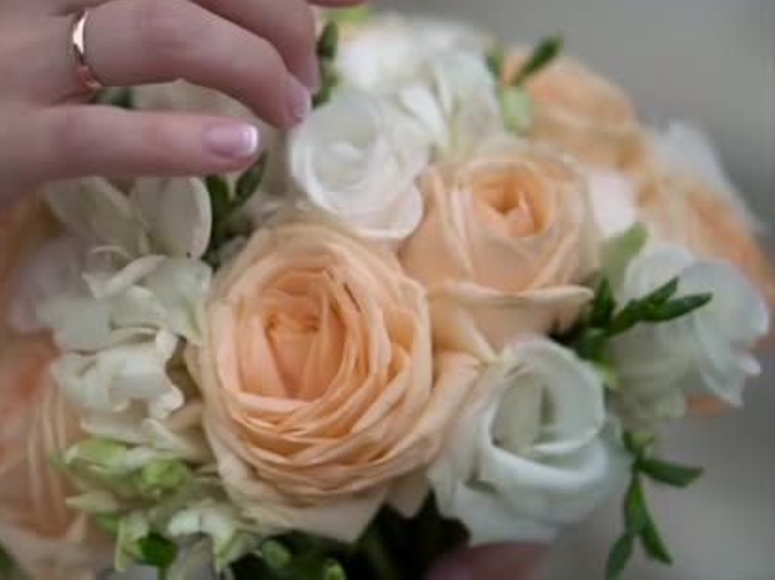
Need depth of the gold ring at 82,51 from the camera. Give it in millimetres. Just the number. 480
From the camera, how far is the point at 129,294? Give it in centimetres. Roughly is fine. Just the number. 47
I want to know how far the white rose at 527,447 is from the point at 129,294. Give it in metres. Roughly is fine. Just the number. 0.10
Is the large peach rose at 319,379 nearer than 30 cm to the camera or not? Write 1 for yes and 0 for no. 0
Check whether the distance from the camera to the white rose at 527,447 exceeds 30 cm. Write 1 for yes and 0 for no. 1
